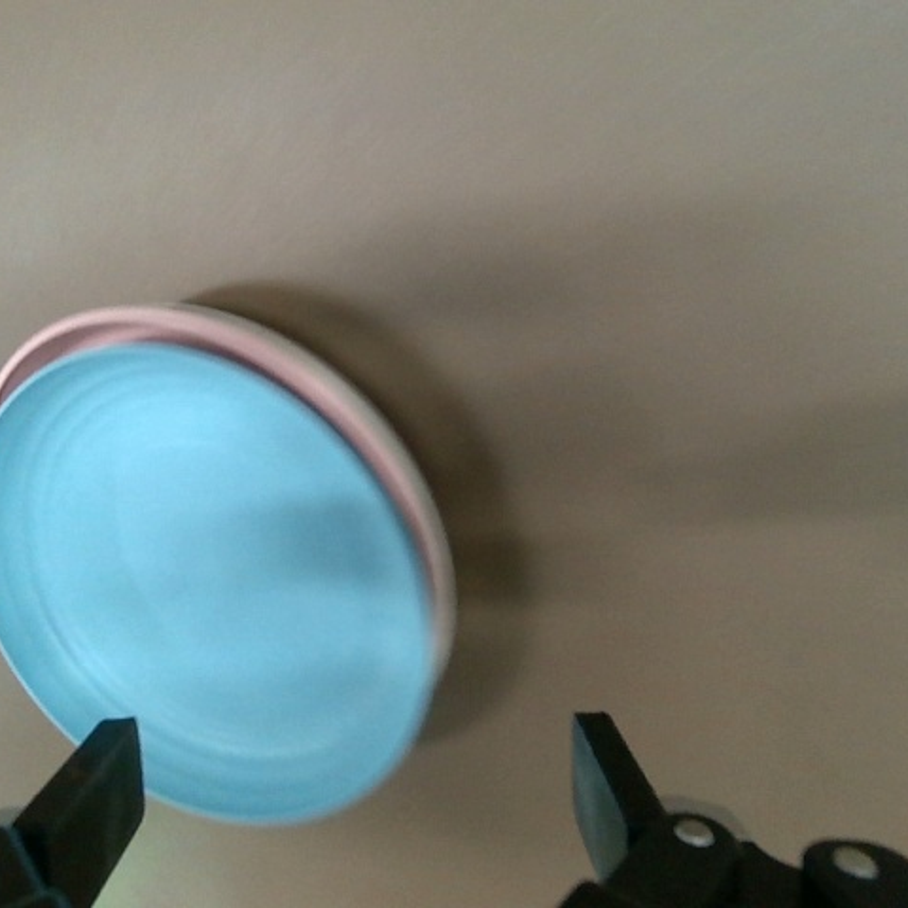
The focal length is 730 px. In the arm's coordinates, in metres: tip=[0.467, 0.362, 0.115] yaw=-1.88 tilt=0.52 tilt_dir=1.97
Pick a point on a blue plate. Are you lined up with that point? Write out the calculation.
Blue plate: pixel (197, 589)
Where the gripper would land: (500, 501)
Error right in the picture ~ -0.111 m
Error up in the picture ~ -0.047 m
Picture right, in the arm's axes = (cos(yaw), sin(yaw)) = (cos(-1.88), sin(-1.88)) = (-0.304, -0.953)
Picture up, in the arm's axes = (-sin(yaw), cos(yaw)) = (0.953, -0.304)
Move = error right * picture right + error up * picture up = -0.111 * (-0.304, -0.953) + (-0.047) * (0.953, -0.304) = (-0.011, 0.120) m
Target = tip + move = (0.467, 0.362) + (-0.011, 0.120) = (0.456, 0.482) m
Distance to move = sqrt((-0.011)**2 + 0.120**2) = 0.121 m
Lined up (within 0.02 m)? 0.121 >= 0.02, so no
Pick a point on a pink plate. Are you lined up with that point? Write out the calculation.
Pink plate: pixel (65, 341)
Where the gripper would land: (500, 501)
Error right in the picture ~ -0.147 m
Error up in the picture ~ 0.053 m
Picture right, in the arm's axes = (cos(yaw), sin(yaw)) = (cos(-1.88), sin(-1.88)) = (-0.304, -0.953)
Picture up, in the arm's axes = (-sin(yaw), cos(yaw)) = (0.953, -0.304)
Move = error right * picture right + error up * picture up = -0.147 * (-0.304, -0.953) + 0.053 * (0.953, -0.304) = (0.095, 0.124) m
Target = tip + move = (0.467, 0.362) + (0.095, 0.124) = (0.562, 0.486) m
Distance to move = sqrt(0.095**2 + 0.124**2) = 0.156 m
Lined up (within 0.02 m)? 0.156 >= 0.02, so no
